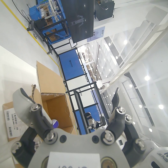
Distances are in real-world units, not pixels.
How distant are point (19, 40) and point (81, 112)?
1.824 meters

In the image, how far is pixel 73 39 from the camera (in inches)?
107.63

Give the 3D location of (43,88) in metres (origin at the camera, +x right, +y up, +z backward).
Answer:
(-0.149, -0.016, -0.272)

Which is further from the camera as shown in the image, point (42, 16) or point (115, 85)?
point (115, 85)

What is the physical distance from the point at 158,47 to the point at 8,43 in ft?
22.163

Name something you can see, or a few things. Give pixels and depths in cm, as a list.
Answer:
- box (54, 108): 53.1 cm
- white barcode label (14, 119): 22.5 cm

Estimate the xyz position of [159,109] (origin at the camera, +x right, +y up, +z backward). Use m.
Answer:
(4.375, -1.477, -4.285)

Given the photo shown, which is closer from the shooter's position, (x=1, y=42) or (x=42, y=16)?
(x=1, y=42)

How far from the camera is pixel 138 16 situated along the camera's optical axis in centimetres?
339.0

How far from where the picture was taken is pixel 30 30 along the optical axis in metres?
1.970

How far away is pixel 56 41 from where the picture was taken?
3.130 m

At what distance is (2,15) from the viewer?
1.078 m

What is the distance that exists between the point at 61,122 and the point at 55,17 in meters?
3.088

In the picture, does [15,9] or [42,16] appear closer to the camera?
[15,9]

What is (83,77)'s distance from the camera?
350.6cm

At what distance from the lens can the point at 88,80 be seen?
3441 mm

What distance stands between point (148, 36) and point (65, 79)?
5.046 m

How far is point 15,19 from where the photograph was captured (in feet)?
4.703
